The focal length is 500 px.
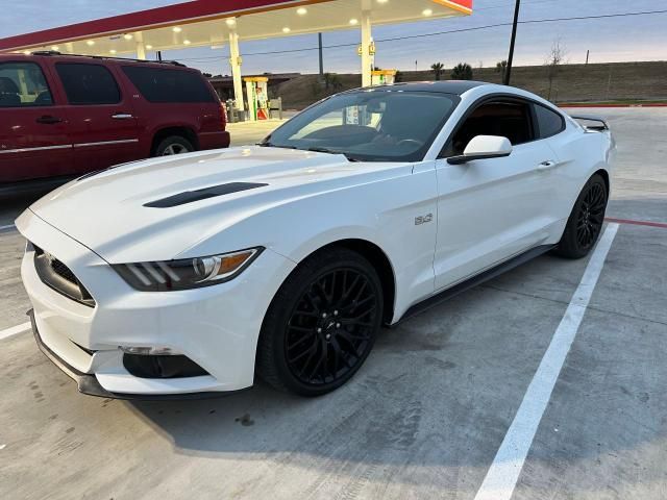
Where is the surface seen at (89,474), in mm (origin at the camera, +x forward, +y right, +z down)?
(2156, -1044, 959)

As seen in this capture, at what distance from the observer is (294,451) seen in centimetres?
229

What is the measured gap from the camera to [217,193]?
2.46m

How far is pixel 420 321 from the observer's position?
352 cm

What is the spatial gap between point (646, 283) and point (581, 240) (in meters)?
0.68

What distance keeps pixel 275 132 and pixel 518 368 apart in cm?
256

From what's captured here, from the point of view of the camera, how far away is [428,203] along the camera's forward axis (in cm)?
289

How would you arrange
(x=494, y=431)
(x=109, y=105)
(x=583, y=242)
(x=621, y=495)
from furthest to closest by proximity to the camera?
(x=109, y=105)
(x=583, y=242)
(x=494, y=431)
(x=621, y=495)

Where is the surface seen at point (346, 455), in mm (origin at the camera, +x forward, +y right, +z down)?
(2258, 58, 920)

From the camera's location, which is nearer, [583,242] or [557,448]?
[557,448]

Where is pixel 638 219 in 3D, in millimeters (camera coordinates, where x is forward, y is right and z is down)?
(6086, 3674, -371)

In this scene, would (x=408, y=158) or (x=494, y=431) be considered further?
(x=408, y=158)

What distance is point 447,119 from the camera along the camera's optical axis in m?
3.21

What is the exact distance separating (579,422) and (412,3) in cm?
1815

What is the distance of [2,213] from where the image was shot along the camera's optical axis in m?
6.74

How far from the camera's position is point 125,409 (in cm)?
259

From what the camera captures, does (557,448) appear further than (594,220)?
No

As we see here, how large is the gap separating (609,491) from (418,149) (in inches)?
77.8

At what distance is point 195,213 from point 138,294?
0.43m

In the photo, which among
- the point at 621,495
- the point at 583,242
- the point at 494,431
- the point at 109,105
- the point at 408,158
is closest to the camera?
the point at 621,495

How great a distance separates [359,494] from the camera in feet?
6.73

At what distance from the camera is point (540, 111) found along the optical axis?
4.17 meters

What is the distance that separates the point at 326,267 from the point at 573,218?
2.92m
